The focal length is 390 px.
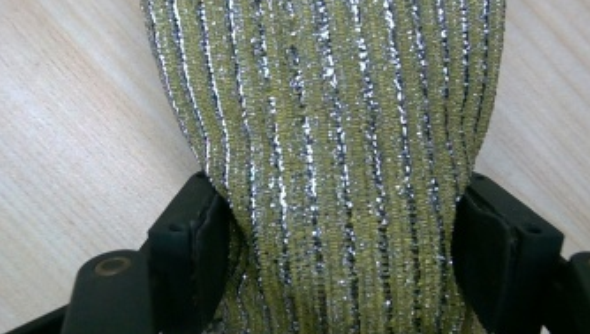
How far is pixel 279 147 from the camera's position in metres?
0.076

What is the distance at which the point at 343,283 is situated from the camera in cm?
7.8

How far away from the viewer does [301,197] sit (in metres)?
0.076

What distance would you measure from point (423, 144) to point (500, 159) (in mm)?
69

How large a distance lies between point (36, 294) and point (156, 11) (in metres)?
0.101

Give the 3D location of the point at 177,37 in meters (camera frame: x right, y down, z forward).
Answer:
(-0.023, -0.025, 0.076)

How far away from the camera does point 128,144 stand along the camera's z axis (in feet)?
0.411

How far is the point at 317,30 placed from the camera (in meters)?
0.071

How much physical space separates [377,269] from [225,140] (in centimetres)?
4.1

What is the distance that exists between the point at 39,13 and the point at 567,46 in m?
0.179

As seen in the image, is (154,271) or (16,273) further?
(16,273)

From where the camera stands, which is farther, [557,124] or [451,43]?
[557,124]

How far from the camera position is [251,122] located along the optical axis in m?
0.076

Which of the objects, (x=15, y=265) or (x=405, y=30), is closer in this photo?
(x=405, y=30)

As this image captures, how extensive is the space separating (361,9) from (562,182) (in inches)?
4.12

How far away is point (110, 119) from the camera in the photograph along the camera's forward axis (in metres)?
0.125

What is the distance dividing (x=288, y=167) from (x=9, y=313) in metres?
0.110

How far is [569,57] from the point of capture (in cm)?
13.1

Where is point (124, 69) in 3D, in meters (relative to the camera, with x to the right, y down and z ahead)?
(-0.056, -0.032, 0.126)

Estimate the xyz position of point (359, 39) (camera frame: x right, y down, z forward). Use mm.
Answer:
(12, -23, 71)

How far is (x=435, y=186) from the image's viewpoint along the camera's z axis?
0.253 ft
